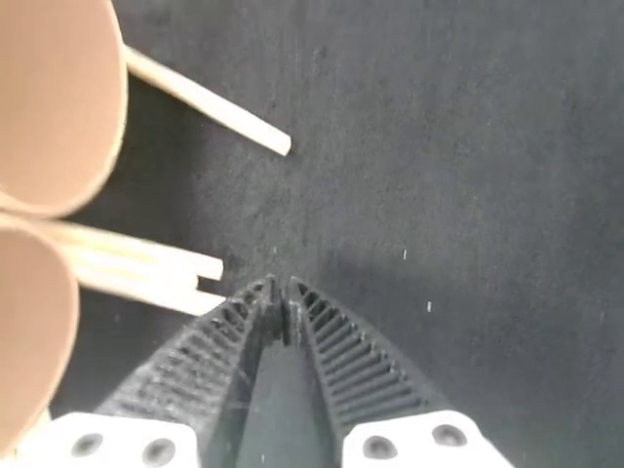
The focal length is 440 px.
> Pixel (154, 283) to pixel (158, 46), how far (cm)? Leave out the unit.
9.0
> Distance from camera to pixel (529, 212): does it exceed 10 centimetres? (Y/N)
Y
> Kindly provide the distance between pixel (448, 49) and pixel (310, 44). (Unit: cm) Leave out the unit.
5.4
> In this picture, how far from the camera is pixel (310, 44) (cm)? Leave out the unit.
17.1
